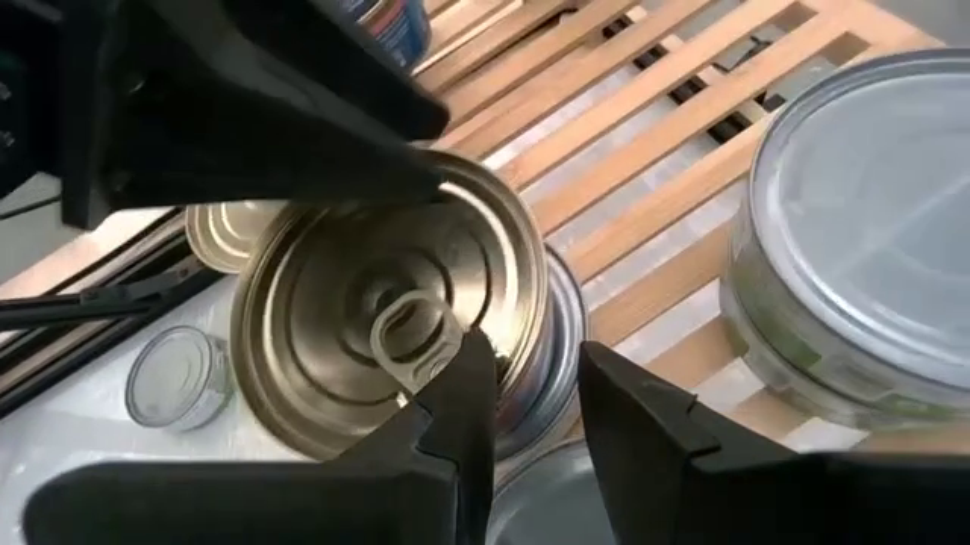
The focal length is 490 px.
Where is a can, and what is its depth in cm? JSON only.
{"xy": [179, 380], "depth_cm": 40.3}
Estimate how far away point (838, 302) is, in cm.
10.2
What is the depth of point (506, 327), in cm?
11.5
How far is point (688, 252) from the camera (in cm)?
18.2
